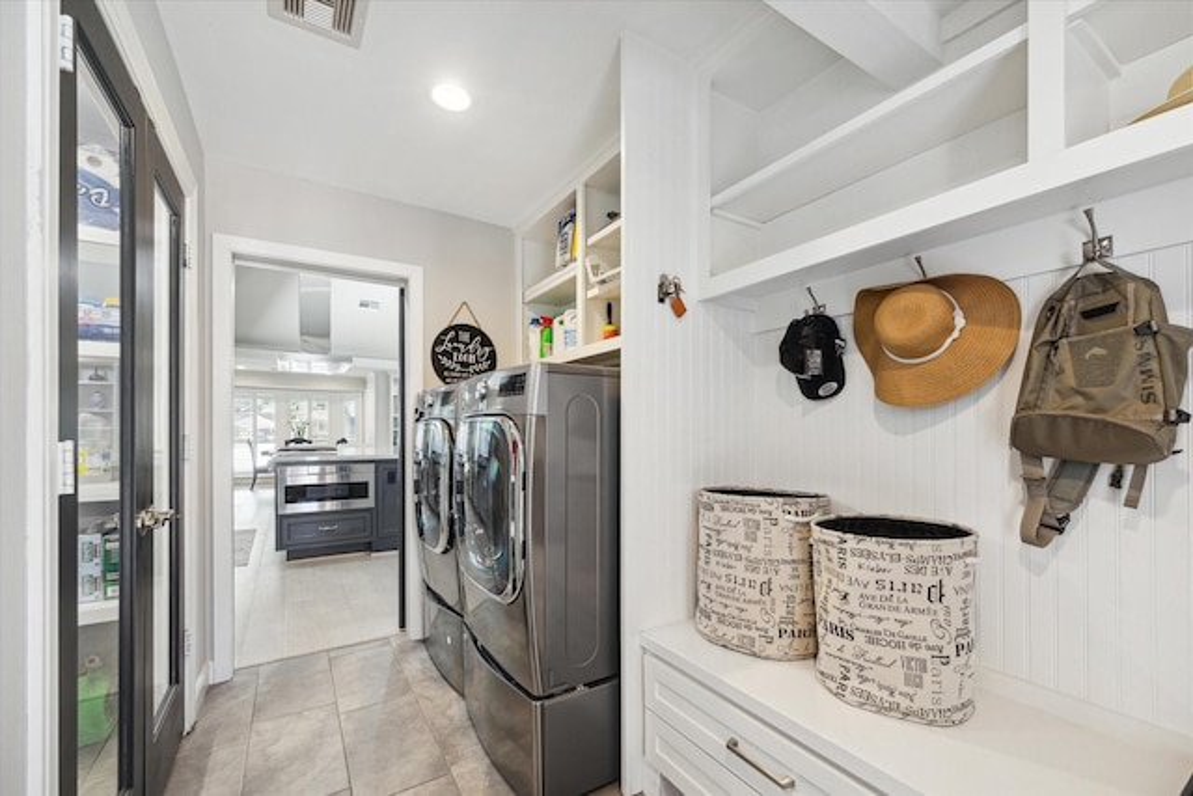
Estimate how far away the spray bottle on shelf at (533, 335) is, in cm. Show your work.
Endpoints: (534, 315), (533, 361)
Physical size ≈ 26.8 cm
Size in the image = √((534 - 533)² + (361 - 315)²) = 46 px
Focal length ≈ 510 px
Depth = focal length × physical size / size in the image = 510 × 26.8 / 46 = 297.1 cm
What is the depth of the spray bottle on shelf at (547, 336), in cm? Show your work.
Endpoints: (547, 315), (546, 357)
Physical size ≈ 23.8 cm
Size in the image = √((547 - 546)² + (357 - 315)²) = 42 px
Depth = focal length × physical size / size in the image = 510 × 23.8 / 42 = 289.0 cm
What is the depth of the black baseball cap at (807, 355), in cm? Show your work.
Endpoints: (813, 310), (813, 400)
Physical size ≈ 30.4 cm
Size in the image = 400 - 310 = 90 px
Depth = focal length × physical size / size in the image = 510 × 30.4 / 90 = 172.3 cm
